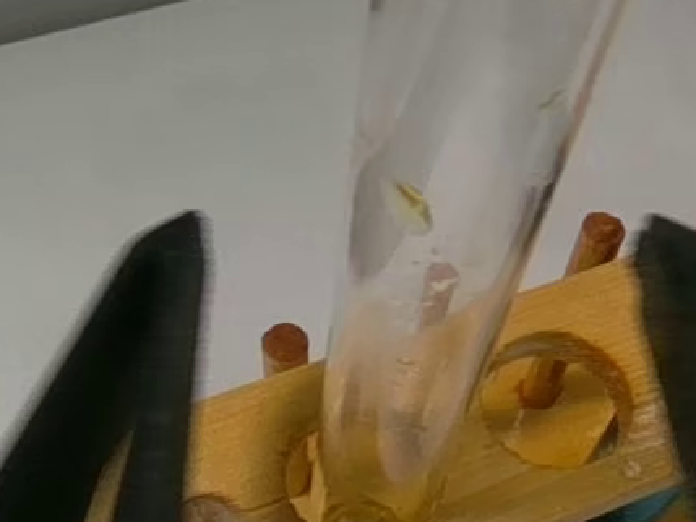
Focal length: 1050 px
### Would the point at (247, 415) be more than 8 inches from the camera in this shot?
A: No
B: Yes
A

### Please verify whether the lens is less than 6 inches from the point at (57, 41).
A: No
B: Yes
A

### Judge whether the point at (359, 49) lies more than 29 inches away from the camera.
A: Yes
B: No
B

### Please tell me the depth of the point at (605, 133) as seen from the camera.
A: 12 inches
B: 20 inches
A

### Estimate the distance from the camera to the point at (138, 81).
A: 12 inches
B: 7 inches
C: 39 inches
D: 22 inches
A

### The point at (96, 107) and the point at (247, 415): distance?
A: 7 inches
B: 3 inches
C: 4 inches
A

